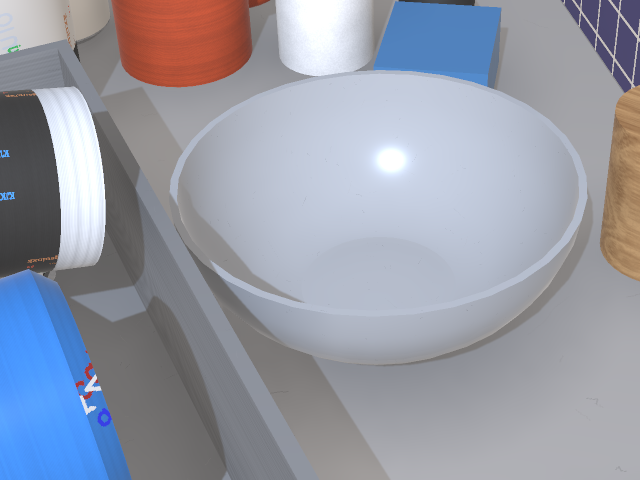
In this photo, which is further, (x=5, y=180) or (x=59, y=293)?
(x=5, y=180)

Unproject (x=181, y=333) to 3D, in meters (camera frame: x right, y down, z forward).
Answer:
(-0.049, 0.033, 0.454)

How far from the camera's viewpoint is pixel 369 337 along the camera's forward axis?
434 millimetres

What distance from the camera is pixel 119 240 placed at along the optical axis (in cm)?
53.0

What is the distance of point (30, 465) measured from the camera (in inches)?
12.86

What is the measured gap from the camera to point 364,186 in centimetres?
55.6

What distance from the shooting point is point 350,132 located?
556mm

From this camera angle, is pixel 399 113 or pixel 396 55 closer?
pixel 399 113

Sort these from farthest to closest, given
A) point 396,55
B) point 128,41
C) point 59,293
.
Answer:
1. point 128,41
2. point 396,55
3. point 59,293

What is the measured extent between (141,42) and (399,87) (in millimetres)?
159

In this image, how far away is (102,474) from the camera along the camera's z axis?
33.4 cm

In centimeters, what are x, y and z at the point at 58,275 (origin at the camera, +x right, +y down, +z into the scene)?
(-10.9, 1.5, 53.5)

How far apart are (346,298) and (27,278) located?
0.610 feet

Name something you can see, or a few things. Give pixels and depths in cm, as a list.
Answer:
- bowl [378,212]: 55.3 cm

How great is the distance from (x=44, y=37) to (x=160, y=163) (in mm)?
77

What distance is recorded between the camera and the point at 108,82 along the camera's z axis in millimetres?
661

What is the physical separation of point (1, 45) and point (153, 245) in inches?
6.38

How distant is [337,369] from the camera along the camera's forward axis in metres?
0.489
